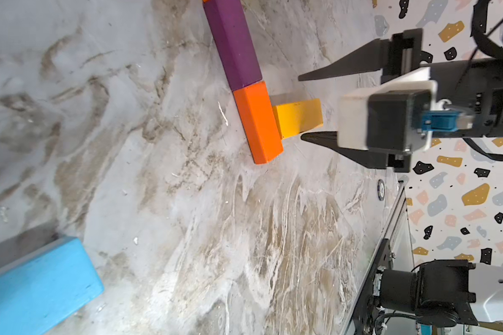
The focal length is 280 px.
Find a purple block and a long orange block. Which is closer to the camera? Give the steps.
Purple block: at (224, 9), depth ≈ 20.9 cm
Long orange block: at (252, 98), depth ≈ 23.2 cm
Compare the depths: 20.9 < 23.2
Closer to the camera: purple block
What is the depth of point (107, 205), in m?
0.153
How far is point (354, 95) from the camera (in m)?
0.169
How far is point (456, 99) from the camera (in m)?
0.214
